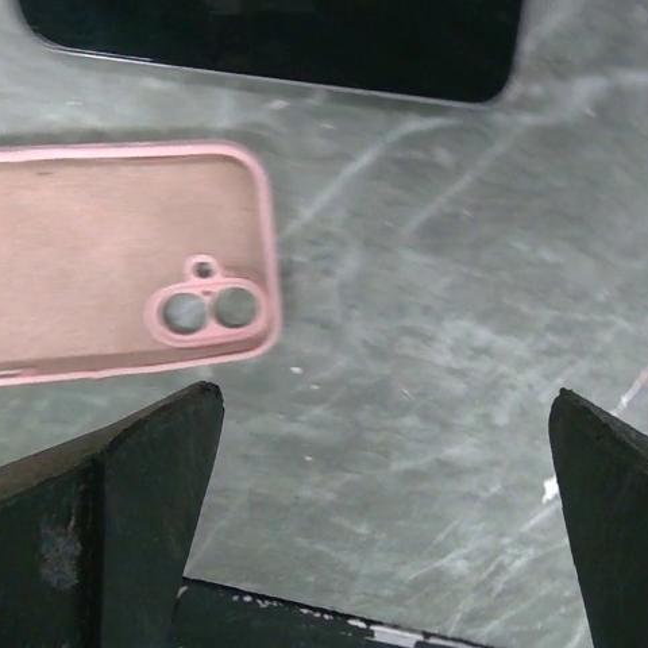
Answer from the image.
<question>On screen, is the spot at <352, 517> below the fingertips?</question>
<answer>Yes.</answer>
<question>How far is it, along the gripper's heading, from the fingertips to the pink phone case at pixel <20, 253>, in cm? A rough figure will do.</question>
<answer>5 cm more.</answer>
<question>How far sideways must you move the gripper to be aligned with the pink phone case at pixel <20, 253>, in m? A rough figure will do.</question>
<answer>Roughly 0.12 m left for the pink phone case at pixel <20, 253>.</answer>
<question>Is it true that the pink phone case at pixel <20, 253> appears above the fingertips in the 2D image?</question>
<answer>Yes.</answer>
